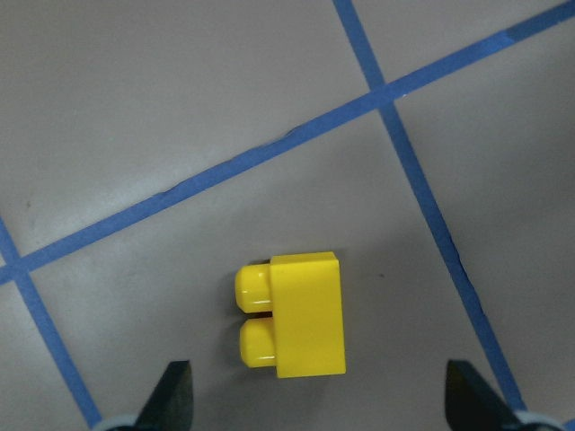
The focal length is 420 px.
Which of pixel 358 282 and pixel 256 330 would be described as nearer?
pixel 256 330

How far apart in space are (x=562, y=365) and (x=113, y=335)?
27.7cm

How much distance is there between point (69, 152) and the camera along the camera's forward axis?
24.3cm

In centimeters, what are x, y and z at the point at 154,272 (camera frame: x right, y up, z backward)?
(-8.1, -3.3, -25.0)

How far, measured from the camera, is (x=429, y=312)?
253 mm

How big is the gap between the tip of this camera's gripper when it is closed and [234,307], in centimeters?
10.3

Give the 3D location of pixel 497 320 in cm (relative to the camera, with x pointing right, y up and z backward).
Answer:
(12.6, -6.3, -25.4)

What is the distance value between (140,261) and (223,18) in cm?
15.0

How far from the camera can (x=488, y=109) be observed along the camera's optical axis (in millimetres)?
244

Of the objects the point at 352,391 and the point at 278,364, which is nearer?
the point at 278,364

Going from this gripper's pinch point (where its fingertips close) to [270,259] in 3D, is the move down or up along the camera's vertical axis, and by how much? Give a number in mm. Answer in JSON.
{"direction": "up", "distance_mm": 32}

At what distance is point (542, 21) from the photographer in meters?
0.240

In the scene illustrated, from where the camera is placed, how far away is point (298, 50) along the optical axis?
9.47 inches

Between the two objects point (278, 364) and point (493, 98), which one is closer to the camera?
point (278, 364)

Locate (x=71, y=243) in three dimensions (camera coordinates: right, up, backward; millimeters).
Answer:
(-130, -16, -247)

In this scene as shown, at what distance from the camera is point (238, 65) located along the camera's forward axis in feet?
0.790

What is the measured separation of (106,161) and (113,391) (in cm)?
14.0

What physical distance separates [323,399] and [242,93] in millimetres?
191

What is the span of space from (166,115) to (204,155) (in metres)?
0.032

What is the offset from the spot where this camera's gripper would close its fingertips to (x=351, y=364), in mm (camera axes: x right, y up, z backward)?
(25, -33, -95)

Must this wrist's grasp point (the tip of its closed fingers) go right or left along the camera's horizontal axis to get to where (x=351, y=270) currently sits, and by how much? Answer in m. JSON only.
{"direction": "right", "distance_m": 0.025}

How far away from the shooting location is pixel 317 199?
0.248 m

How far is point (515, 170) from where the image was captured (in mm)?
247

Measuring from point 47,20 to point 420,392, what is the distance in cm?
31.2

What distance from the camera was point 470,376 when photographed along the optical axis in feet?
0.425
